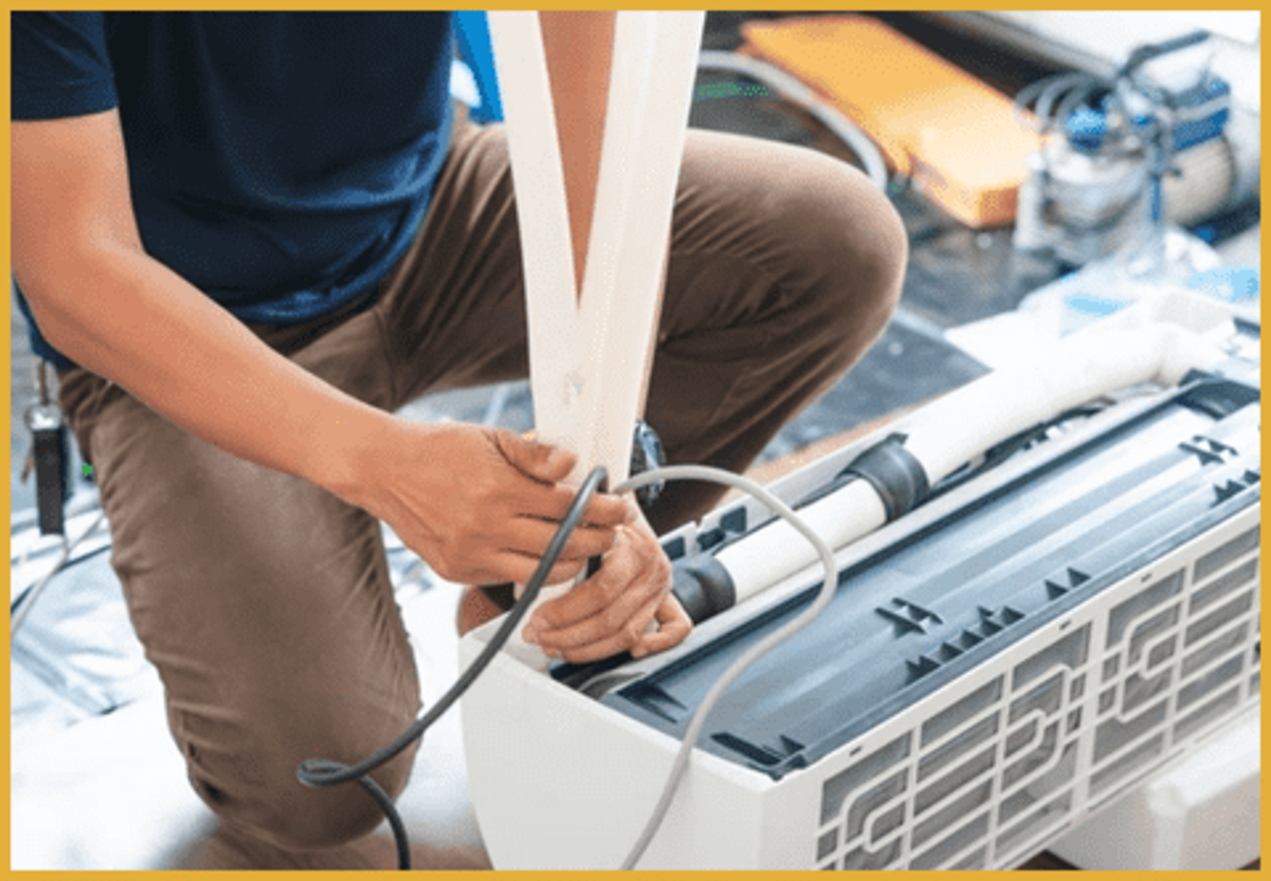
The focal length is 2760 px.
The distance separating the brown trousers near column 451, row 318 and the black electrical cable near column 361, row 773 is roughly 1.9 ft.
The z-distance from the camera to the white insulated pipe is 7.0 ft.
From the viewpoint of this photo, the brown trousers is 7.8 ft away.
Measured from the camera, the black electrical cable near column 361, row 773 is 6.3 ft away.
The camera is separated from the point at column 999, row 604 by 6.4 ft.
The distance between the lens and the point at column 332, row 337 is 7.5 ft.
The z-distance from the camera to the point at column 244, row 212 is 7.3 ft.
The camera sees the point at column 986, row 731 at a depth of 6.4 ft.
